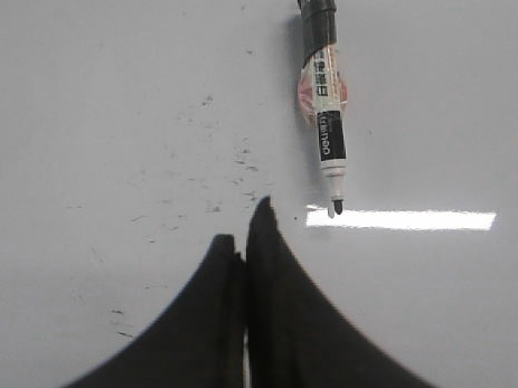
Point to the uncapped marker.
Answer: (322, 94)
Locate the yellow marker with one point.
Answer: Not in frame.
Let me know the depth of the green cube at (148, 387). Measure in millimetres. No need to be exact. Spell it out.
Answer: Not in this picture.
Can you confirm the whiteboard at (58, 71) lies to the right of the end effector?
Answer: No.
